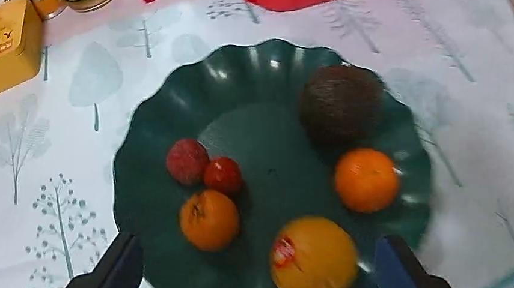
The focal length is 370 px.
**Question:** Report the vector from the camera to the avocado as three numbers in m, with axes x forward, y right, z up.
**Answer:** (0.259, 0.060, 0.027)

**Question:** Camera-frame coordinates of the sticker (x forward, y right, z up), in m?
**Answer:** (0.214, 0.018, -0.065)

